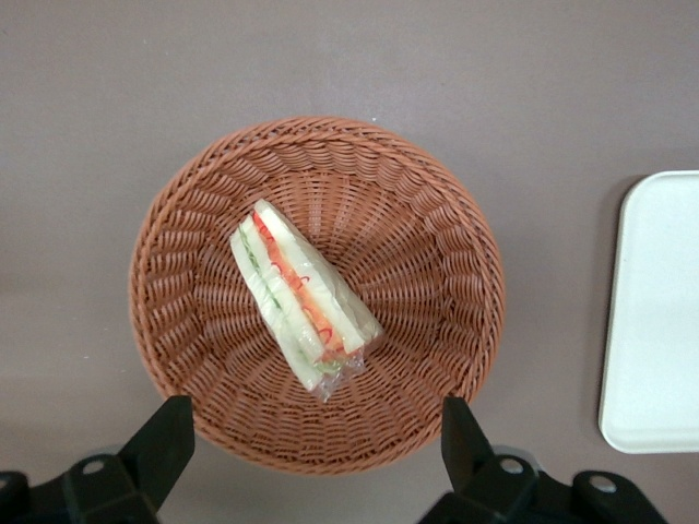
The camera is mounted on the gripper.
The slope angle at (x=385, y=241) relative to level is 6°.
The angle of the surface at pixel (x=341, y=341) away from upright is 69°.
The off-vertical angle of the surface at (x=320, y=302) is 45°.
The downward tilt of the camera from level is 78°.
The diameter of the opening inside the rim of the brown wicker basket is 10.7 inches.
